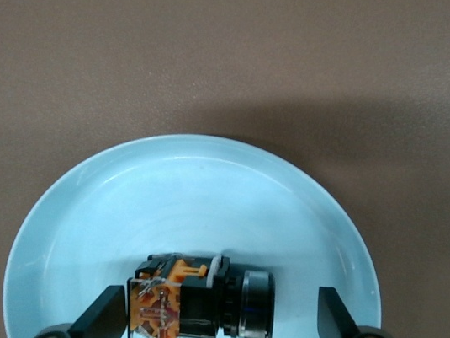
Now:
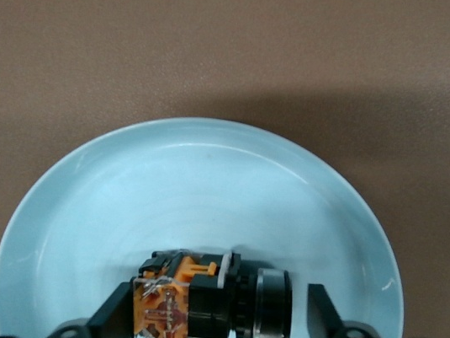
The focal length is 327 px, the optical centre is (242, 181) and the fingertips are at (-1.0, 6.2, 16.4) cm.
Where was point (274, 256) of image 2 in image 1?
[261, 259]
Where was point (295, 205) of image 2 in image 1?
[281, 212]
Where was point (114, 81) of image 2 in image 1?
[115, 100]
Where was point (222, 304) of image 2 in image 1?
[211, 303]
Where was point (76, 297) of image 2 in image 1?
[80, 297]
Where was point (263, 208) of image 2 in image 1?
[252, 215]
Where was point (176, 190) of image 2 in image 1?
[171, 199]
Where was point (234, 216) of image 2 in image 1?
[224, 222]
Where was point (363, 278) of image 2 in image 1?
[345, 280]
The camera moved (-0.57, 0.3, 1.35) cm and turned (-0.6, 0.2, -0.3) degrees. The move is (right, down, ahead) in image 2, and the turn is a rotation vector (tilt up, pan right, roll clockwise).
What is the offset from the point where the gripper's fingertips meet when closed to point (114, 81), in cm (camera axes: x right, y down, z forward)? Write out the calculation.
In image 1: (115, 100)
Lens distortion: small
Corrected for the turn = (115, 100) rotated by (0.6, -0.2, 0.3) degrees = (114, 96)
Disparity in y = 96 - 81 = 15 px
Pixels from centre = 96 - 181 = -85 px
Depth = (focal length * move down - pixels from centre * move ahead) / disparity = (327 * 0.3 - (-85) * 1.35) / 15 = (98.1 - (-114.75)) / 15 = 212.85 / 15 = 14.2 cm
Right of the camera = (x - centre x) * depth / focal length = (114 - 242) * 14.2 / 327 = -5.6 cm
Down from the camera = (y - centre y) * depth / focal length = (81 - 181) * 14.2 / 327 = -4.3 cm
Offset = (right, down, depth) - fingertips = (-5.6, -4.3, 14.2) - (-1.0, 6.2, 16.4) = (-4.6, -10.5, -2.2) cm
Between the fingers? no
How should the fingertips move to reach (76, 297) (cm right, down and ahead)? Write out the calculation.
In image 1: (80, 297)
Lens distortion: small
Corrected for the turn = (80, 297) rotated by (0.6, -0.2, 0.3) degrees = (79, 293)
Disparity in y = 293 - 297 = -4 px, too small to triangulate
Estimated depth ~ 15.9 cm
Right of the camera = (x - centre x) * depth / focal length = (76 - 242) * 15.9 / 327 = -8.1 cm
Down from the camera = (y - centre y) * depth / focal length = (297 - 181) * 15.9 / 327 = 5.6 cm
Offset = (right, down, depth) - fingertips = (-8.1, 5.6, 15.9) - (-1.0, 6.2, 16.4) = (-7.1, -0.6, -0.5) cm
Between the fingers? no
